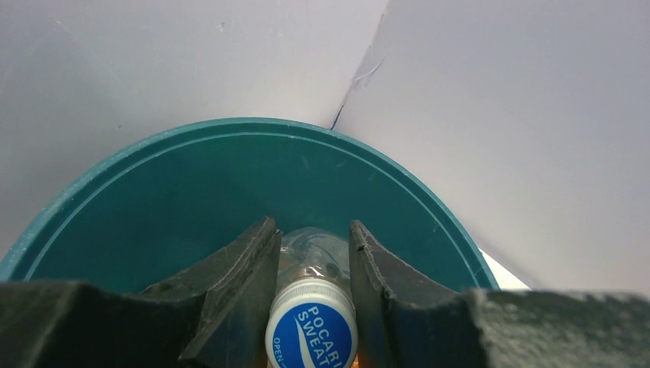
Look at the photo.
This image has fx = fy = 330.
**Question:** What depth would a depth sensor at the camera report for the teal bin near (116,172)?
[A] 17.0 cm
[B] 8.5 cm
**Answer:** [A] 17.0 cm

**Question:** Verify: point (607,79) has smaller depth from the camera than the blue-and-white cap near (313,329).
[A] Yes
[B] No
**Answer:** [B] No

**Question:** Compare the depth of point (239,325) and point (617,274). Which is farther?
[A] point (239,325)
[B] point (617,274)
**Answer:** [B] point (617,274)

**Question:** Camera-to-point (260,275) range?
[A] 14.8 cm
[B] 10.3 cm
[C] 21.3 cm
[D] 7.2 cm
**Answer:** [B] 10.3 cm

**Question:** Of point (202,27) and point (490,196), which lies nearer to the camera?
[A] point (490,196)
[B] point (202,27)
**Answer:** [B] point (202,27)

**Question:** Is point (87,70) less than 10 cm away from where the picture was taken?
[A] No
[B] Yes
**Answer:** [A] No

